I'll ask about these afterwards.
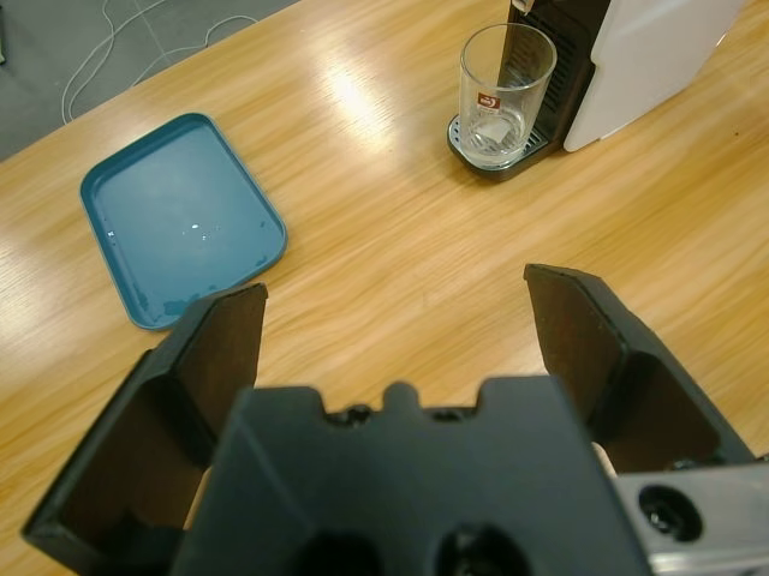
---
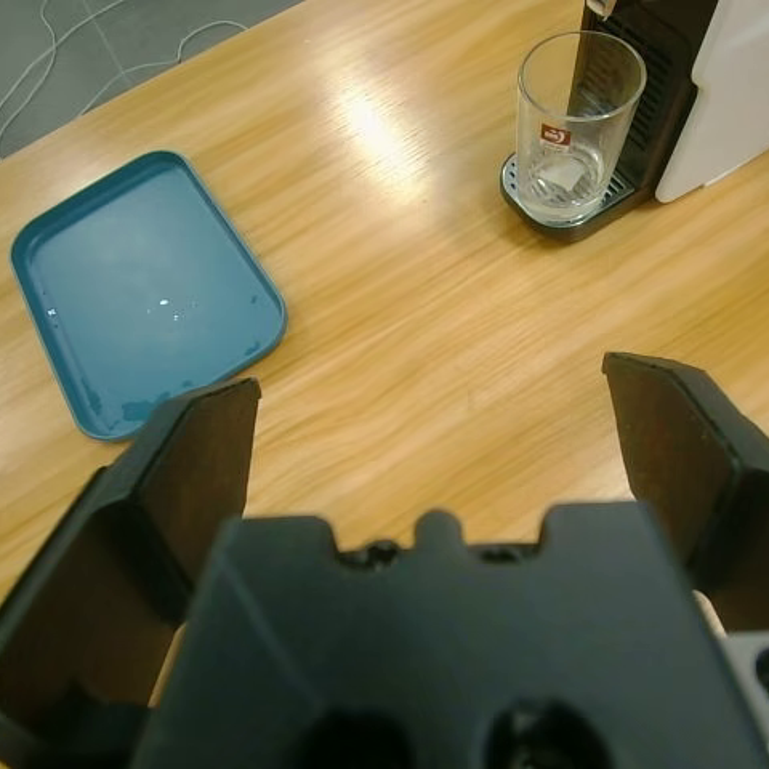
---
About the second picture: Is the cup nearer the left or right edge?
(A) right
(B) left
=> A
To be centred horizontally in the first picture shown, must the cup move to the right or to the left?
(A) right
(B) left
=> B
